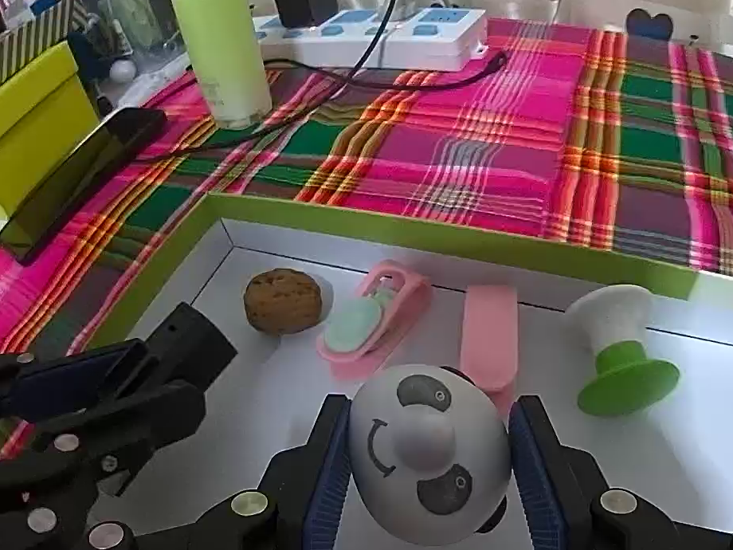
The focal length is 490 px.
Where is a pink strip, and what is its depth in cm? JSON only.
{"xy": [488, 330], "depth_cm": 15.3}
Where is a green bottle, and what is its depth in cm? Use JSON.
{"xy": [220, 27], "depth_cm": 25.9}
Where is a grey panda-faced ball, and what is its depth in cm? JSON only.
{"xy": [427, 457], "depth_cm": 10.1}
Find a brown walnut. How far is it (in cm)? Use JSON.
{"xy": [281, 302], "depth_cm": 17.5}
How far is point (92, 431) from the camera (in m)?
0.104
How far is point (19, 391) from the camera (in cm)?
11.0
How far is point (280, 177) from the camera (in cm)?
26.2
